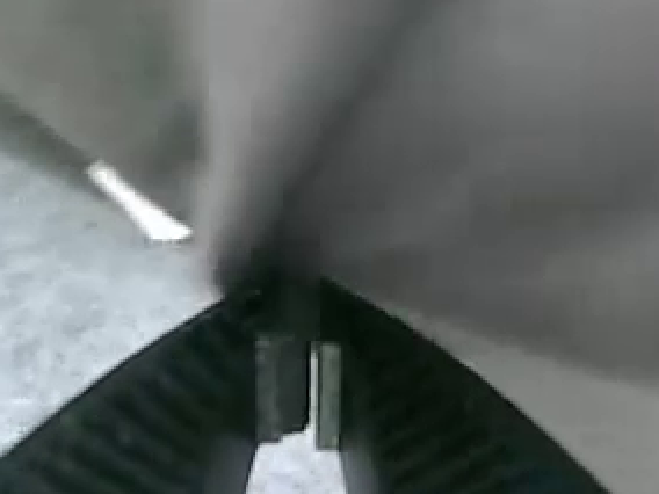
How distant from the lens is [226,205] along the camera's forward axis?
13.5 centimetres

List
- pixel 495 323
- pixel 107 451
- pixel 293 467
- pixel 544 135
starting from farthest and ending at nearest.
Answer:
1. pixel 293 467
2. pixel 495 323
3. pixel 544 135
4. pixel 107 451

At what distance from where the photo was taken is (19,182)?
0.14m

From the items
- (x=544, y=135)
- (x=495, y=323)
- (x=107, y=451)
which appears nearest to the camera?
(x=107, y=451)

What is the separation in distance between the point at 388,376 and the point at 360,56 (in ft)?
0.12

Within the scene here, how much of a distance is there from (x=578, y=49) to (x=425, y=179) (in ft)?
0.09

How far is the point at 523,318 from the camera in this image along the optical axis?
0.14m

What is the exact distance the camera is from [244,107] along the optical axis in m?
0.12

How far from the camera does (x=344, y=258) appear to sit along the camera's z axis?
14.0 cm

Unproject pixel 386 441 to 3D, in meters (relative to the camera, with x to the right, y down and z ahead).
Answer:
(0.006, 0.019, 0.107)

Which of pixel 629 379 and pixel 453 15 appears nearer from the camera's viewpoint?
pixel 453 15

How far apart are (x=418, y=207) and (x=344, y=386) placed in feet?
0.08

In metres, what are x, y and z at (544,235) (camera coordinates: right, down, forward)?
(0.028, -0.001, 0.134)

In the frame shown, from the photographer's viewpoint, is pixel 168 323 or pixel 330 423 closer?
pixel 330 423

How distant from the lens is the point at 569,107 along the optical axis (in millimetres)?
120

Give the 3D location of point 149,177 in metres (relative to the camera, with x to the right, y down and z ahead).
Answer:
(-0.023, -0.009, 0.134)

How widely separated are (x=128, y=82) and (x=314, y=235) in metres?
0.03

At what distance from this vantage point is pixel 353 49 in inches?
4.63

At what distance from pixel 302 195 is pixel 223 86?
0.061 ft

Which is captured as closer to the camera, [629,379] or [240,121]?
[240,121]

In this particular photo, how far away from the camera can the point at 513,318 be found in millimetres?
145

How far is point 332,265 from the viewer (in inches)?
5.56
